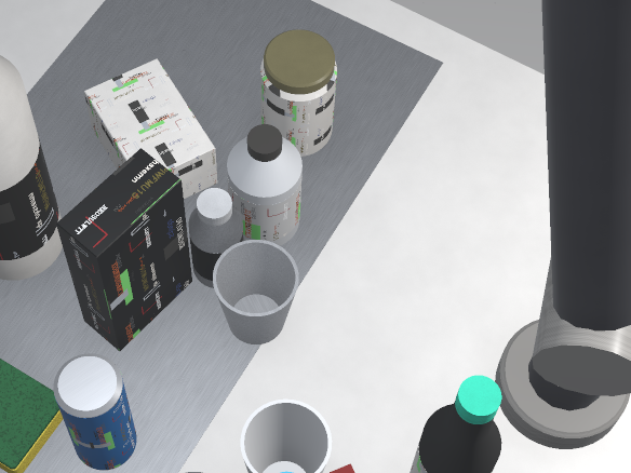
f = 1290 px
[request] Can you estimate how far the bottle @ column 266, row 185 is from the box @ column 128, row 248? A rough figure will do.
[reply] ~15 cm
[request] Estimate the distance from the camera to the cup @ column 255, row 288. A rough figure will do.
[reply] ~117 cm
[request] Taking depth into account, what's the distance between the cup @ column 255, row 288 and point column 111, row 134? A rough figure will do.
[reply] ~19 cm
